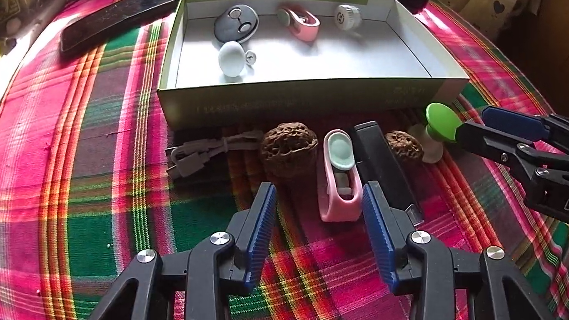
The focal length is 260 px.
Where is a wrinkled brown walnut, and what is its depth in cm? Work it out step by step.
Position in the image: (289, 145)
Endpoints: (259, 150), (316, 150)
Apparent size = 316 - 259 = 57 px
Actual size ≈ 3.0 cm
Distance = focal length * actual size / apparent size = 260 * 3.0 / 57 = 13.7 cm
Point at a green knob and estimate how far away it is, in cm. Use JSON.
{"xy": [442, 119], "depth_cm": 16.0}
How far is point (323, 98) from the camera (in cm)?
16.2
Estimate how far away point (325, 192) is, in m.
0.126
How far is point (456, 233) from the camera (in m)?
0.139
